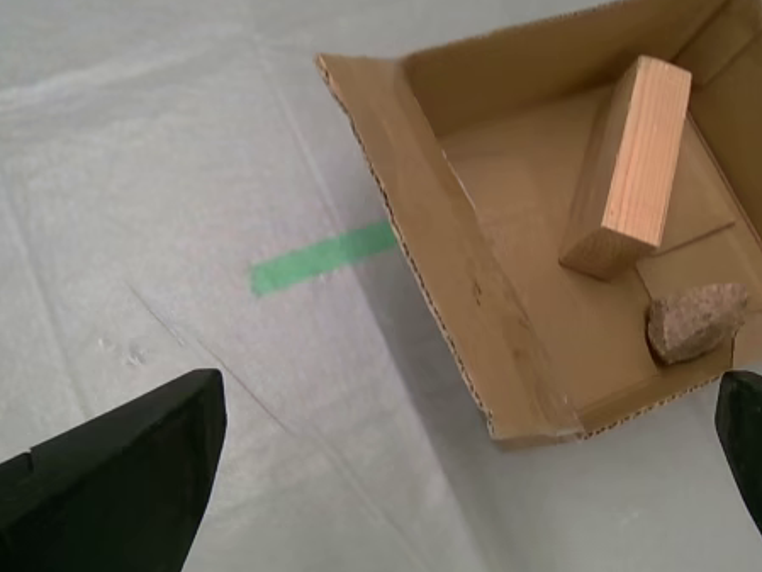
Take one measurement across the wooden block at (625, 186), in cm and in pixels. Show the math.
Physical size ~ 14.0 cm
Edge pixels: (602, 279), (657, 60)
Apparent size = sqrt((657 - 602)**2 + (279 - 60)**2) = 226 px
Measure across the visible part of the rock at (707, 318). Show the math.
Physical size ~ 6.4 cm
Edge pixels: (649, 336), (743, 308)
Apparent size = sqrt((743 - 649)**2 + (336 - 308)**2) = 98 px
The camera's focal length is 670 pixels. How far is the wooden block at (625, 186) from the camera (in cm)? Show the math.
Depth = focal length * physical size / apparent size = 670 * 14.0 / 226 = 41.5 cm
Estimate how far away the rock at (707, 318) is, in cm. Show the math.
Depth = focal length * physical size / apparent size = 670 * 6.4 / 98 = 43.8 cm
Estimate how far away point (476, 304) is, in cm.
26.5
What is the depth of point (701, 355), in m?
0.42
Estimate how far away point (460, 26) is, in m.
0.48
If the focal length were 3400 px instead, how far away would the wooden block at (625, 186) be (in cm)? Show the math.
Depth = focal length * physical size / apparent size = 3400 * 14.0 / 226 = 210.6 cm
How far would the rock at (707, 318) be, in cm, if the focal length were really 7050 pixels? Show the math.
Depth = focal length * physical size / apparent size = 7050 * 6.4 / 98 = 460.4 cm
